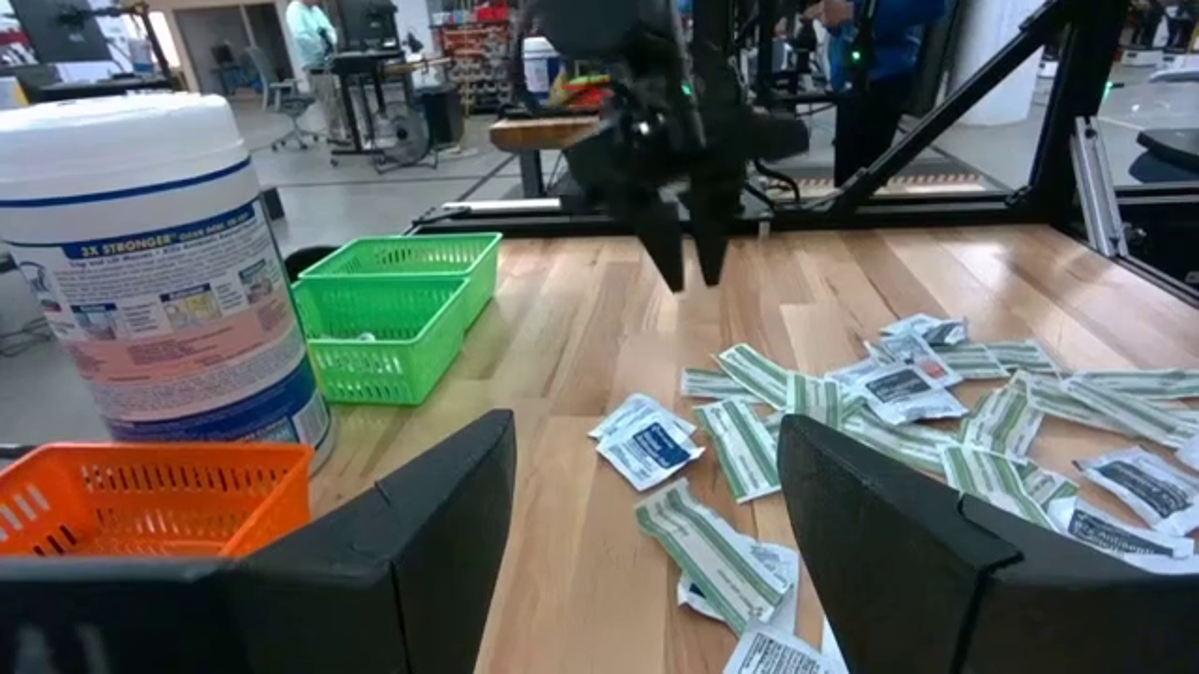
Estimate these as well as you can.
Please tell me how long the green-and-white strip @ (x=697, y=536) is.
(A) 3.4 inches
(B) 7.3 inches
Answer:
A
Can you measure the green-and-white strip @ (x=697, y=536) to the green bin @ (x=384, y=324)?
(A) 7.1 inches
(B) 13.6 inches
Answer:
B
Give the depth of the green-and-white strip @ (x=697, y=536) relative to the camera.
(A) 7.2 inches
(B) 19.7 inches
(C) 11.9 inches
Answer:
C
